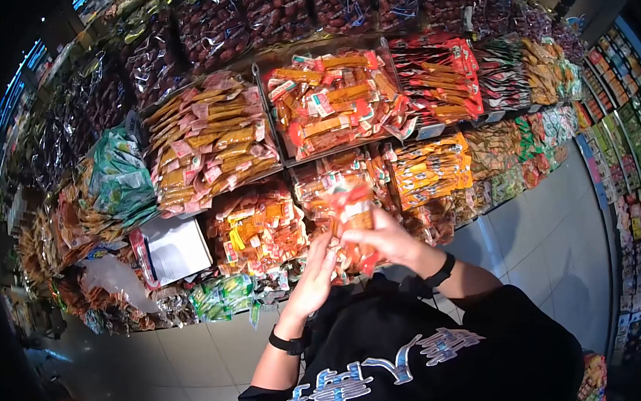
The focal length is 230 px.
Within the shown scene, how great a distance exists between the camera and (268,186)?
0.636m

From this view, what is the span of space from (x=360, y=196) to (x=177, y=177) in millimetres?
362

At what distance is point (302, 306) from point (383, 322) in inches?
5.44

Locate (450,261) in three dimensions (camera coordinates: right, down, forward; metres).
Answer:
(0.224, 0.107, 0.345)

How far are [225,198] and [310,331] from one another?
43.0cm

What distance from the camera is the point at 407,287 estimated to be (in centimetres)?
38.3

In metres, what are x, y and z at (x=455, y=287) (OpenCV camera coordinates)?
(0.234, 0.153, 0.334)

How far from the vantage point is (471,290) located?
0.321 meters

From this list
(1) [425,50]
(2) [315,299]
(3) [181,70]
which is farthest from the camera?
(1) [425,50]

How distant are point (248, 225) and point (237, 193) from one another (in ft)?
0.317

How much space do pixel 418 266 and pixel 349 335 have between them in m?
0.167

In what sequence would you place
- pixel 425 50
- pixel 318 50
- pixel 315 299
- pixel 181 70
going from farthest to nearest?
1. pixel 318 50
2. pixel 425 50
3. pixel 181 70
4. pixel 315 299

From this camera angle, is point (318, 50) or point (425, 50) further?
point (318, 50)

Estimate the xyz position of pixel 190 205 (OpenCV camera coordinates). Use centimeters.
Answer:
(-26.8, 1.0, 42.3)

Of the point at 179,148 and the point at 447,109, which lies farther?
the point at 447,109

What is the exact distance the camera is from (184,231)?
0.577 meters

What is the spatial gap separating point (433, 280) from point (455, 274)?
0.136 feet

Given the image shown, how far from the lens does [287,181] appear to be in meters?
0.638

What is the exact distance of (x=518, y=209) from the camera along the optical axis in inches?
64.60

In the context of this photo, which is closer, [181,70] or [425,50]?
[181,70]

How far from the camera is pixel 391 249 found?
1.148ft

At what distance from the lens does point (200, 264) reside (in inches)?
22.43

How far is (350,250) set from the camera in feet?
1.252
